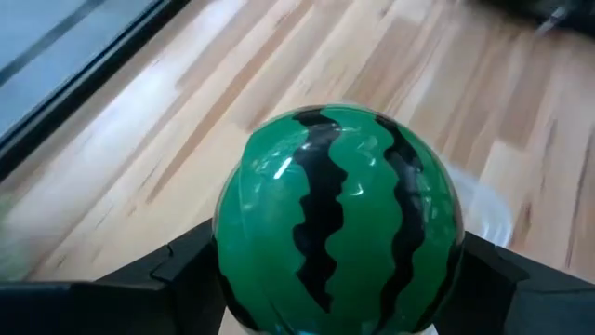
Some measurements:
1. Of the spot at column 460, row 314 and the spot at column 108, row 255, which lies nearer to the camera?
The spot at column 460, row 314.
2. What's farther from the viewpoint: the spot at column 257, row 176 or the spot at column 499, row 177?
The spot at column 499, row 177.
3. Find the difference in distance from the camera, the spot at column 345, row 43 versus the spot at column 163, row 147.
60 mm.
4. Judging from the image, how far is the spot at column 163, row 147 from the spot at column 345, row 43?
247 mm.
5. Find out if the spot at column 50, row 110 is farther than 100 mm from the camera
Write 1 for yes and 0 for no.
1
